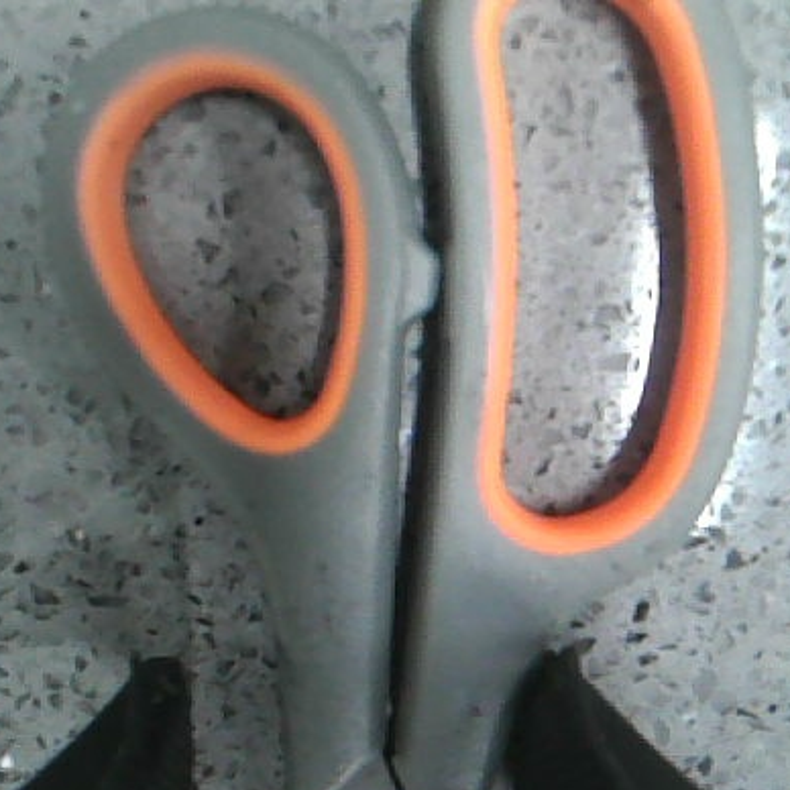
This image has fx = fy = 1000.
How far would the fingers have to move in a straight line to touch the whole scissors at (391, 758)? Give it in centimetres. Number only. 0.9
